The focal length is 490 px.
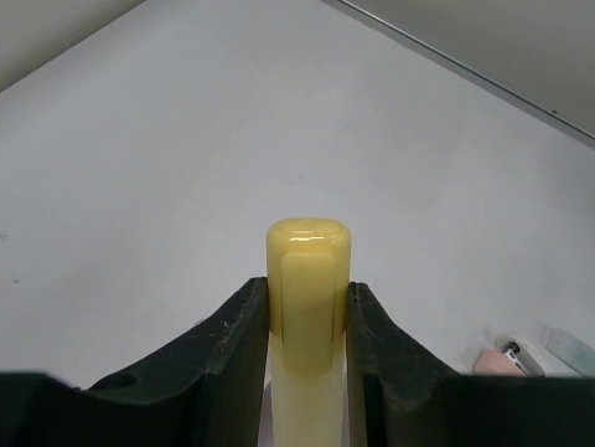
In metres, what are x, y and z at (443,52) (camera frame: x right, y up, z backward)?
(0.188, 0.219, -0.617)

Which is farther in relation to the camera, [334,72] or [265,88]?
[334,72]

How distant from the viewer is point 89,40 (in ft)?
1.427

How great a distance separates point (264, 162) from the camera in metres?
0.410

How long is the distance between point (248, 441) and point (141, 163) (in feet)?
1.006

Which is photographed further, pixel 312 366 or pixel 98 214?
pixel 98 214

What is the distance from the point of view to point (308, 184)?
0.409 m

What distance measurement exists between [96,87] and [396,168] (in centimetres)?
26.7

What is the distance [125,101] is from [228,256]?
16.5cm

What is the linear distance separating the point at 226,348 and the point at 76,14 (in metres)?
0.426

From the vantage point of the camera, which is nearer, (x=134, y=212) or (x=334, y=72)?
(x=134, y=212)

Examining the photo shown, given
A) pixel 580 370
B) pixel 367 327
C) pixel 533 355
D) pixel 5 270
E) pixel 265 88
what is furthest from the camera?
pixel 265 88

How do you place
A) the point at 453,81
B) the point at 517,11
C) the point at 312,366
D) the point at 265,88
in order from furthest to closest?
1. the point at 517,11
2. the point at 453,81
3. the point at 265,88
4. the point at 312,366

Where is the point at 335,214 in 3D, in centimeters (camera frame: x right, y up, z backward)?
(3.1, 0.7, -39.8)

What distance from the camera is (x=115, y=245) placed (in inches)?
13.12

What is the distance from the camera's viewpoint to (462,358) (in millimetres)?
350

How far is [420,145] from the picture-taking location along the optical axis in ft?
1.559

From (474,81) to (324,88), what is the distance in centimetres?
21.6

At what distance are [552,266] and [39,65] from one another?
1.571 feet

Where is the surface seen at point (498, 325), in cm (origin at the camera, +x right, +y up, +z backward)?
(16.1, -8.2, -37.6)

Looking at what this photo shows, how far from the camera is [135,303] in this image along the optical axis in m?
0.314

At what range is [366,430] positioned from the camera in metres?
0.066

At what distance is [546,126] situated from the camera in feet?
1.835
